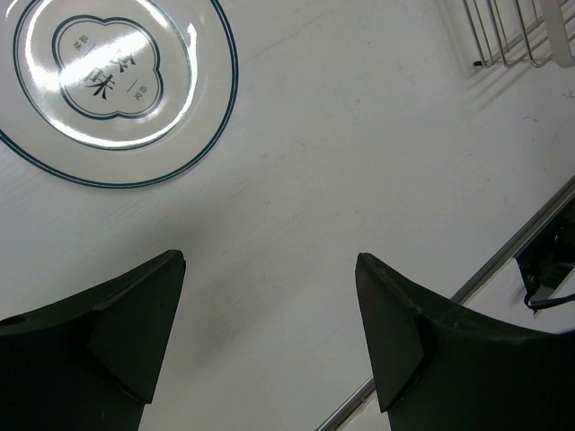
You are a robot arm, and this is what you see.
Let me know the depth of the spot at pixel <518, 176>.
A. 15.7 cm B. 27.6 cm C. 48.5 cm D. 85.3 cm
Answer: C.
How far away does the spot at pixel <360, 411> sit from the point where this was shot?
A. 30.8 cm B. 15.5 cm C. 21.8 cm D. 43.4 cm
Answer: D.
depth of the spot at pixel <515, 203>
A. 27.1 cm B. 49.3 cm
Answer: B.
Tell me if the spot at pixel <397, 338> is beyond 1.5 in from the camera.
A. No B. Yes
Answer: B.
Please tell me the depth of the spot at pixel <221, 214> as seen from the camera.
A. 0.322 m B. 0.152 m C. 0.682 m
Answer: A.
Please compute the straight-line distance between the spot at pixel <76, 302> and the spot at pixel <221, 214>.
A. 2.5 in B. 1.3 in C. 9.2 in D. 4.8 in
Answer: C.
